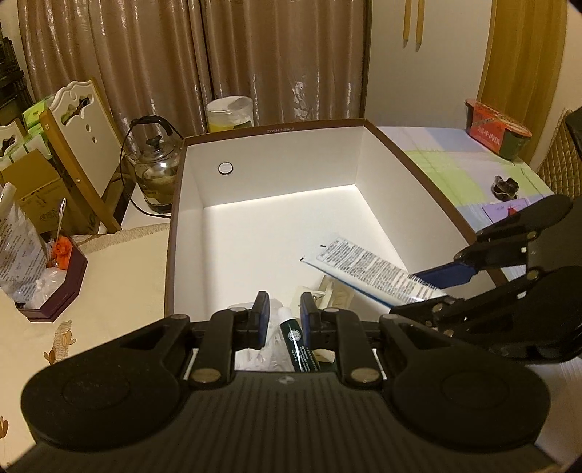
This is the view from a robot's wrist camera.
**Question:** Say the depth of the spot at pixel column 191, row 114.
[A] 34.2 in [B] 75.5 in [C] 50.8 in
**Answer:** C

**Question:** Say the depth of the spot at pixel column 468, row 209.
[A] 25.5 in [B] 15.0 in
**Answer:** B

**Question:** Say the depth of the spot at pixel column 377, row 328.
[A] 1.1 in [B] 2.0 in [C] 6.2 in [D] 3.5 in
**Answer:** D

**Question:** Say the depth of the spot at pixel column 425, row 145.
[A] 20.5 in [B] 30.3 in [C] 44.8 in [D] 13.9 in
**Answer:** A

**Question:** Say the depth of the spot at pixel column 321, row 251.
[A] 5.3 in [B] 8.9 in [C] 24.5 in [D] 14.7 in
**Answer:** B

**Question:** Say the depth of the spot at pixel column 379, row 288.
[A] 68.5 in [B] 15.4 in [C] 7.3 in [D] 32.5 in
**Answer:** C

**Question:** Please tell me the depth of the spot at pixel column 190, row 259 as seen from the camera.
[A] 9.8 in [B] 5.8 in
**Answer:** A

